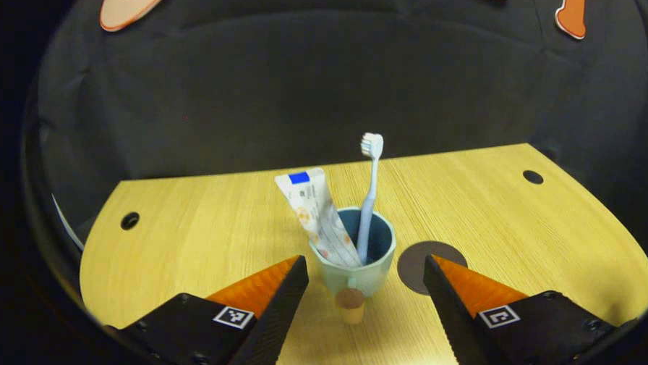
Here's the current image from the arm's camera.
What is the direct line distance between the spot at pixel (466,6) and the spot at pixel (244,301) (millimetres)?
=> 455 mm.
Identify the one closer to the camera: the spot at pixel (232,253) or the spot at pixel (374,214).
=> The spot at pixel (374,214).
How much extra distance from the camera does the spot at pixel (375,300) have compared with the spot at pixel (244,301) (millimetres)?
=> 154 mm.
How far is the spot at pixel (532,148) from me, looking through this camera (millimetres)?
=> 481 mm.
